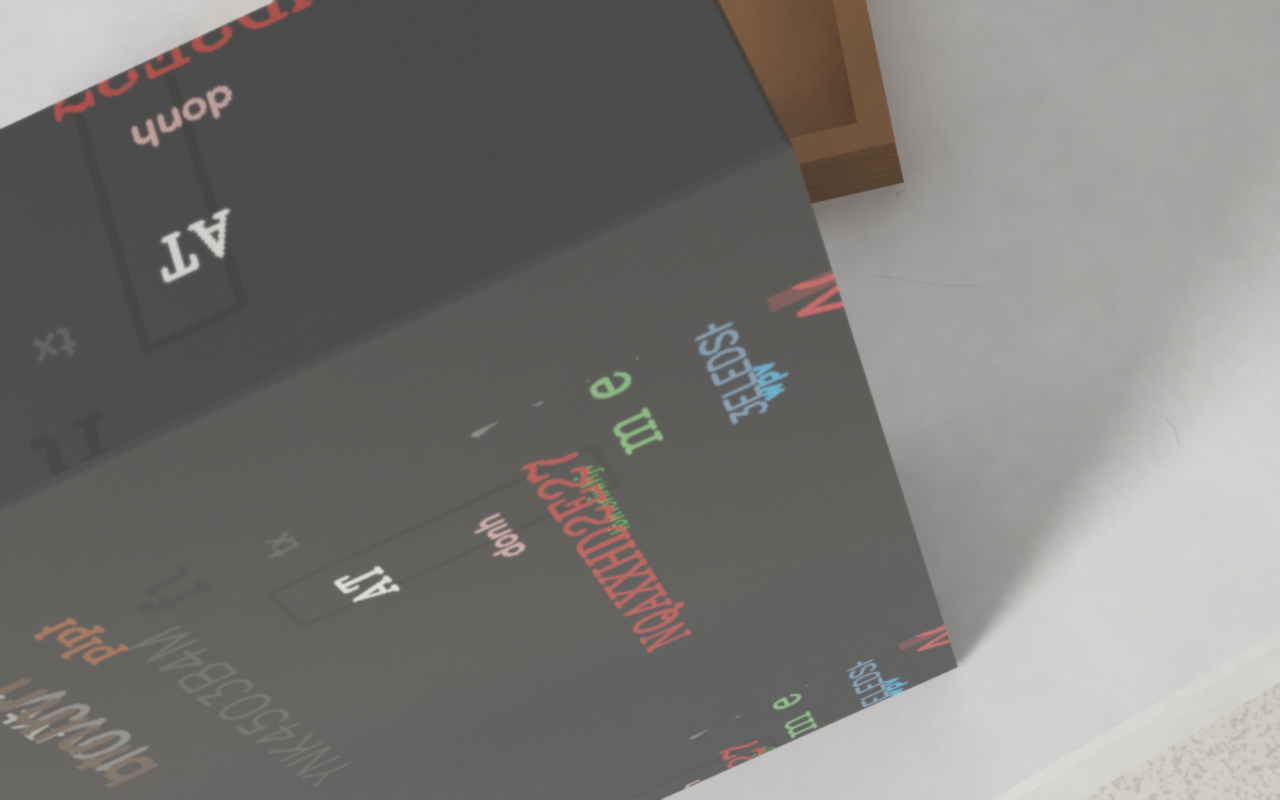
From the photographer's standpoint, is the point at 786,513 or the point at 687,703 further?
the point at 687,703

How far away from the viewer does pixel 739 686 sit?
1.352ft

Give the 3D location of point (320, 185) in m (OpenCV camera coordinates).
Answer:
(-0.043, -0.029, 0.283)

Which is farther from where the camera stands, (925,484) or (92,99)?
(925,484)

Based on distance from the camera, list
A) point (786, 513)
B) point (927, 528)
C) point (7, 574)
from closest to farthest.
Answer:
point (7, 574) < point (786, 513) < point (927, 528)

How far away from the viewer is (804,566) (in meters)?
0.38

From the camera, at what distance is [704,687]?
406 millimetres

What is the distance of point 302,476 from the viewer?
0.959ft

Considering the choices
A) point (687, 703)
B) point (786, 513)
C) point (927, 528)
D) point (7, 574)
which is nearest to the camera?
point (7, 574)

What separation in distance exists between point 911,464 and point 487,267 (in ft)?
0.71

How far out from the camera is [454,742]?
0.39 m

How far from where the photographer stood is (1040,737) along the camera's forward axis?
0.44 m

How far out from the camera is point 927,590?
406 mm

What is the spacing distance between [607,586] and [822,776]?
110 mm

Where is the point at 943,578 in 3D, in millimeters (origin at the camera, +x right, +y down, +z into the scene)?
(66, 39, 457)

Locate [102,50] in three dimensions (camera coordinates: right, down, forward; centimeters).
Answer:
(-14.8, -9.6, 58.1)

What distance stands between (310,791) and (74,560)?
0.10 metres

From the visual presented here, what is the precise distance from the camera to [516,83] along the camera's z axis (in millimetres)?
283

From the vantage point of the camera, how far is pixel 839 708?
0.44 metres

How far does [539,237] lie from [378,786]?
0.15m

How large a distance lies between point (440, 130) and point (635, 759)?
18.1 cm

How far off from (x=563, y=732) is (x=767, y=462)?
0.290 feet
